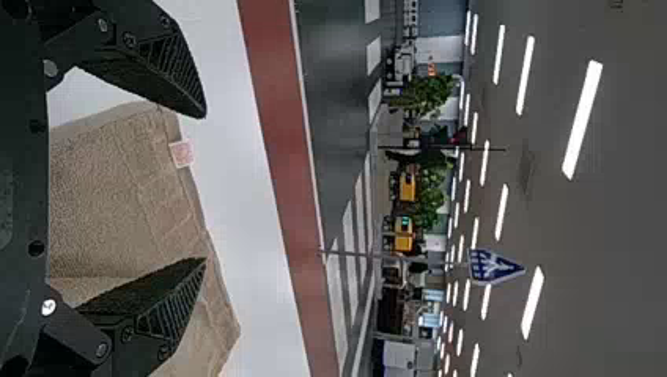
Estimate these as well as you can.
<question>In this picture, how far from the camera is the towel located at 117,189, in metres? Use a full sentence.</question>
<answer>Along the camera's viewing axis, the towel located at 117,189 is 0.27 meters out.</answer>
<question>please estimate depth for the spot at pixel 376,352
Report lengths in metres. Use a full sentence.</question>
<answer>Seen from the camera, the spot at pixel 376,352 lies at a depth of 8.05 meters.</answer>
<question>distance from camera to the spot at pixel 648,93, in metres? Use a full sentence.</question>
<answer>The photo places the spot at pixel 648,93 at a depth of 2.56 meters.</answer>
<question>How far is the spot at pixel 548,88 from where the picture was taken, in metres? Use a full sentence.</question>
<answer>The photo places the spot at pixel 548,88 at a depth of 4.65 meters.</answer>
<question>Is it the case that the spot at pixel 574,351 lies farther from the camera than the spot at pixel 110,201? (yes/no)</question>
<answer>Yes</answer>
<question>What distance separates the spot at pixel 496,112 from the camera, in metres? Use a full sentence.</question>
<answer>The distance between the lens and the spot at pixel 496,112 is 7.82 meters.</answer>
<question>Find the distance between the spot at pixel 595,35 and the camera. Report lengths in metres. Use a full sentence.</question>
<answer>From the lens, the spot at pixel 595,35 is about 3.41 meters away.</answer>
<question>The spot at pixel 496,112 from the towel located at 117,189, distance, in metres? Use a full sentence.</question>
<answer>The straight-line distance between the spot at pixel 496,112 and the towel located at 117,189 is 8.68 meters.</answer>
